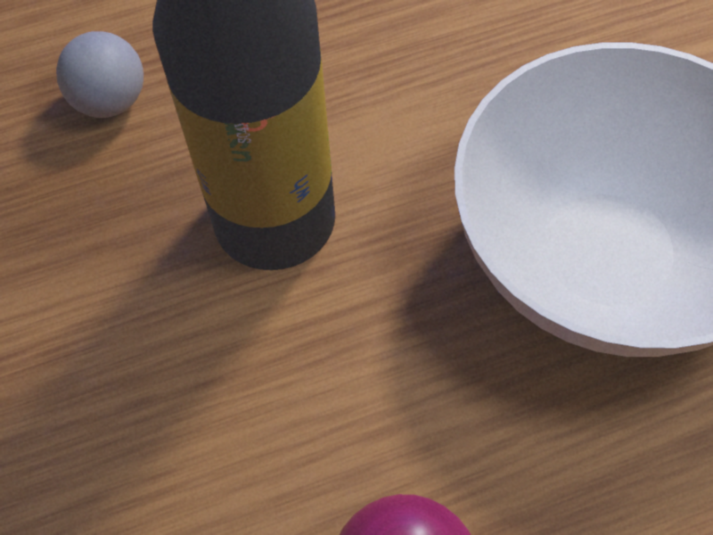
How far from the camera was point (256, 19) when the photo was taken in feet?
1.061

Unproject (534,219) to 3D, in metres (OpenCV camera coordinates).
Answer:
(0.085, -0.023, 0.461)

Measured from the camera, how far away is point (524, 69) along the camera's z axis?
43.4cm

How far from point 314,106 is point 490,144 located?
10.3cm

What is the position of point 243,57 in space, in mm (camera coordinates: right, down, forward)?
(-39, -72, 331)

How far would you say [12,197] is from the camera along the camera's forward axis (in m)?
0.482

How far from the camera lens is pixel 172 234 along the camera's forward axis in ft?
1.540

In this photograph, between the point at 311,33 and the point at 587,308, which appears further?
the point at 587,308

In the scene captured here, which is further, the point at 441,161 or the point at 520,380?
the point at 441,161

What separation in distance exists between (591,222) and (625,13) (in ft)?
0.454

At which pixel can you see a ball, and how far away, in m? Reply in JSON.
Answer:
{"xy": [100, 74], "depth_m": 0.470}

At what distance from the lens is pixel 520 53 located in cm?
51.6

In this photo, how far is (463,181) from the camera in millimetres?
415

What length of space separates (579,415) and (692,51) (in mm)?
218

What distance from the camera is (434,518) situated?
35.1cm

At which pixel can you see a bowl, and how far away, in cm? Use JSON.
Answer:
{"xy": [598, 196], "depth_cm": 46.8}

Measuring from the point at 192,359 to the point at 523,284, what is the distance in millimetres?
154

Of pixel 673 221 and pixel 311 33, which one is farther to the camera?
pixel 673 221

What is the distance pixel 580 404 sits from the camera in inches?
16.64
